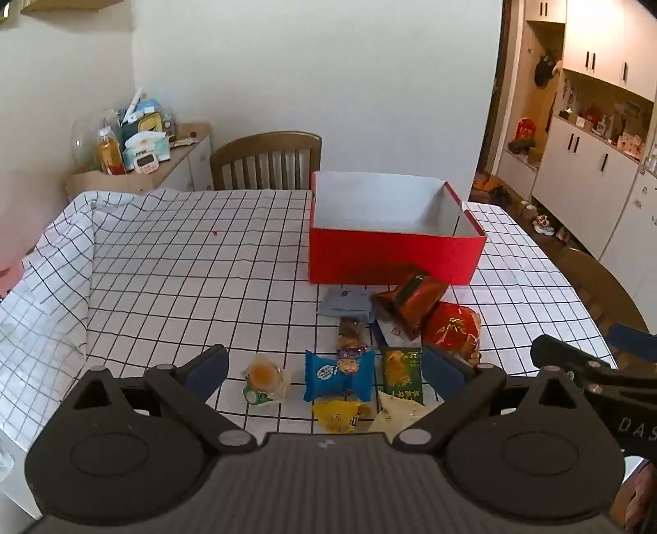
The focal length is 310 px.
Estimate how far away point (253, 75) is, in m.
1.051
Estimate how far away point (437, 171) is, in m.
1.380
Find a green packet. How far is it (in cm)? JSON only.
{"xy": [402, 375], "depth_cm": 34.8}
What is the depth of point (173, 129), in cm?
106.2
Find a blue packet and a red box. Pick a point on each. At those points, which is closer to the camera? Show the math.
Blue packet: at (329, 377), depth ~ 33.0 cm
Red box: at (446, 240), depth ~ 42.8 cm
Depths: 33.0 < 42.8
Closer: blue packet
